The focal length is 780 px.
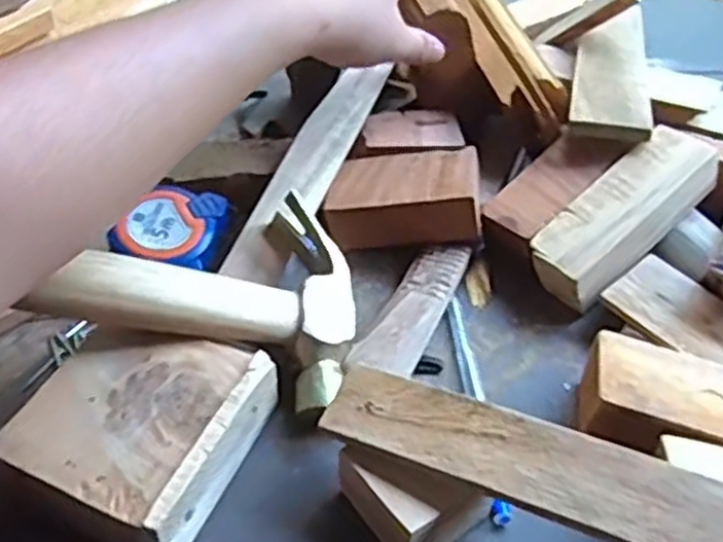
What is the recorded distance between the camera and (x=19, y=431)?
13.68 inches

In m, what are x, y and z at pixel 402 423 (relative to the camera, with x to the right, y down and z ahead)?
(0.018, 0.065, 0.341)

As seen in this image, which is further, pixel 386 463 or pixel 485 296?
pixel 485 296

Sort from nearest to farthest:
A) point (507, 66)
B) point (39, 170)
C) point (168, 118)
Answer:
point (39, 170) → point (168, 118) → point (507, 66)

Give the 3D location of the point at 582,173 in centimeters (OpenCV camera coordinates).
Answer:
(13.1, -5.8, 46.7)

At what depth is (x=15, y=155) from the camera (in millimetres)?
263

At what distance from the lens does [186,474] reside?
331 mm

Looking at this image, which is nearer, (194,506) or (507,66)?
(194,506)

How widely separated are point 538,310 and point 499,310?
0.023 metres

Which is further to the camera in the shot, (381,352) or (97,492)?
(381,352)

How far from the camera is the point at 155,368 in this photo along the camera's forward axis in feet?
1.226

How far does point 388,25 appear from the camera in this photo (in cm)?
42.5

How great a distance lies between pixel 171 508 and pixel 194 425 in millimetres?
41

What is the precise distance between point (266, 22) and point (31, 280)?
15.6cm

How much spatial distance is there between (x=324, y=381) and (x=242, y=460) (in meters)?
0.055

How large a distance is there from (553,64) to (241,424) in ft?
1.159

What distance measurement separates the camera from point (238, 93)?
1.193 feet

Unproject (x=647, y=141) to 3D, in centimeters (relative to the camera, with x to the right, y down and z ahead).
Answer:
(16.8, -7.6, 46.1)

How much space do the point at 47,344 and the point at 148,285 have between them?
93 millimetres

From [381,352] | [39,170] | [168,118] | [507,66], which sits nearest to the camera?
[39,170]

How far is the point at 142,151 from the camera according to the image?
0.315 meters

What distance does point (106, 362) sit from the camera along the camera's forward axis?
0.376 meters

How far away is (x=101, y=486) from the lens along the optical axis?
33.1 centimetres
